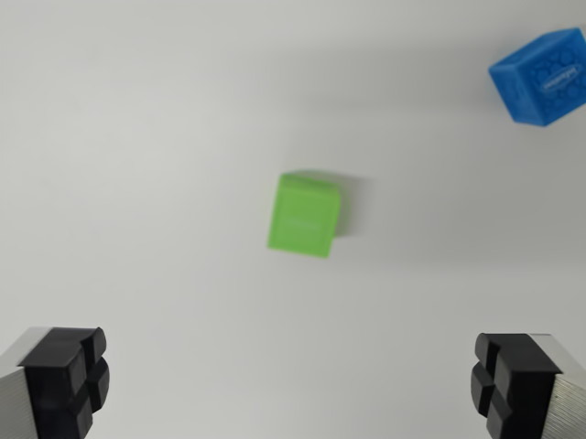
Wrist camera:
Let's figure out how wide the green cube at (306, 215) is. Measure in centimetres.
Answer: 5.4 centimeters
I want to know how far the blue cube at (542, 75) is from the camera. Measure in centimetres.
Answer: 34.8 centimeters
